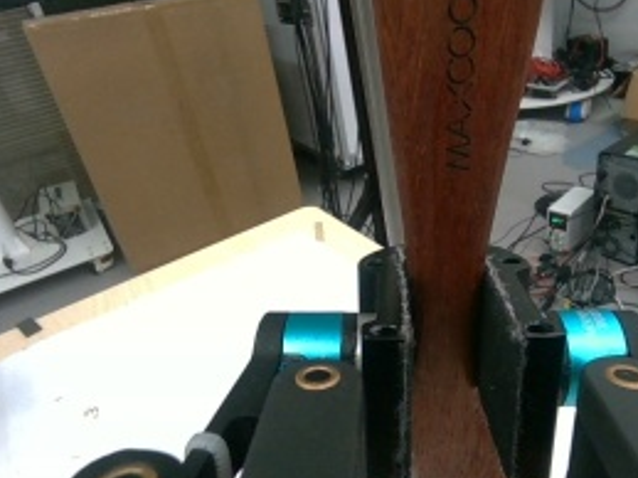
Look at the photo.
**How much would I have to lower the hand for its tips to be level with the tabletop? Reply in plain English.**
The tips are 29 cm up.

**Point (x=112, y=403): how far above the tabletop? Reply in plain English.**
It's 0 cm up.

